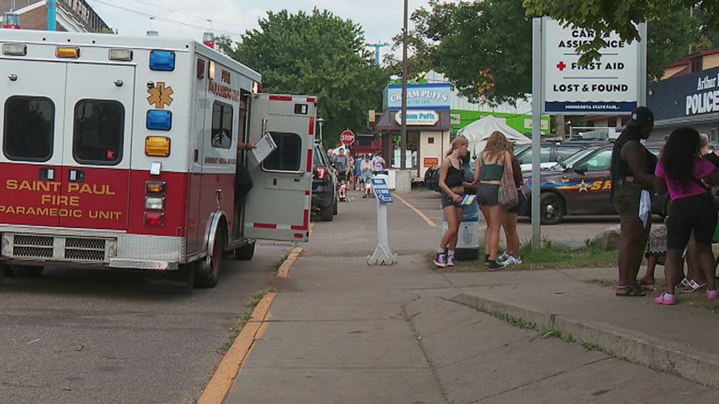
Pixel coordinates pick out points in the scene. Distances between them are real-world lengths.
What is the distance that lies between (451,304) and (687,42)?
30.2 m

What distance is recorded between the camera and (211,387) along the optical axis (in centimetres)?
686

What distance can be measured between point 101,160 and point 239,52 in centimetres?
5555

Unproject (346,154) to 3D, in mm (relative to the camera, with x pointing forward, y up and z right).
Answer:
(39692, 1884, -511)

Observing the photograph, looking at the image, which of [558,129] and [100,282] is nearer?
[100,282]

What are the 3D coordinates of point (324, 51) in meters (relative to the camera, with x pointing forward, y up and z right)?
(61.20, 9.23, -2.17)

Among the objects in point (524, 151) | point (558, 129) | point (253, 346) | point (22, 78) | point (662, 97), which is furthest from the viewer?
point (558, 129)

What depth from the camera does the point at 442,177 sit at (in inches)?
517

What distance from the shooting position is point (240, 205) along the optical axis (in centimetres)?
1348

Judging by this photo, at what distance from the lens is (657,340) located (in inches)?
242

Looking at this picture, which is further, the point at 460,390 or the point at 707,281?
the point at 707,281

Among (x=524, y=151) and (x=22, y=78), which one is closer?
(x=22, y=78)

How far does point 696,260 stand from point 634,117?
4.72 feet

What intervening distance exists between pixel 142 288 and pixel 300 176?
268 centimetres

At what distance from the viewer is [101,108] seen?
10.6 metres

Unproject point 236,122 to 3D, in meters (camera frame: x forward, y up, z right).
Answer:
(12.65, 1.00, -1.56)

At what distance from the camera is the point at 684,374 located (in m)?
5.53

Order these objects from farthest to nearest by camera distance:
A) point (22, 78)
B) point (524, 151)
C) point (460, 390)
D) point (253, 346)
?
point (524, 151), point (22, 78), point (253, 346), point (460, 390)

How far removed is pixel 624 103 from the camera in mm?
13845

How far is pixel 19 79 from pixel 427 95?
46.4m

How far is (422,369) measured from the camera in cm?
768

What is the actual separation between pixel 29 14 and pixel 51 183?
1979 inches

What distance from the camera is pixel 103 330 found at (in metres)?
9.00
